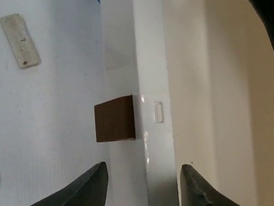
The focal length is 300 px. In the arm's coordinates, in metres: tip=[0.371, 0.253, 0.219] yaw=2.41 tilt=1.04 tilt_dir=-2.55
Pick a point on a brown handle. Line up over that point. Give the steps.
Brown handle: at (115, 120)
Spot straight below the gripper: (143, 171)
Gap right in the image ~ -0.016 m
Gap up in the image ~ 0.024 m
Image right, in the arm's axes = (cos(yaw), sin(yaw)) = (cos(2.41), sin(2.41)) = (-0.744, 0.668)
Image up, in the arm's axes = (-sin(yaw), cos(yaw)) = (-0.668, -0.744)
Move = gap right * image right + gap up * image up = -0.016 * (-0.744, 0.668) + 0.024 * (-0.668, -0.744) = (-0.004, -0.029) m
Goal = tip + move = (0.371, 0.253) + (-0.004, -0.029) = (0.367, 0.224) m
Distance to move = sqrt((-0.004)**2 + (-0.029)**2) = 0.029 m
Lined up before the move (within 0.02 m)? 0.029 >= 0.02, so no
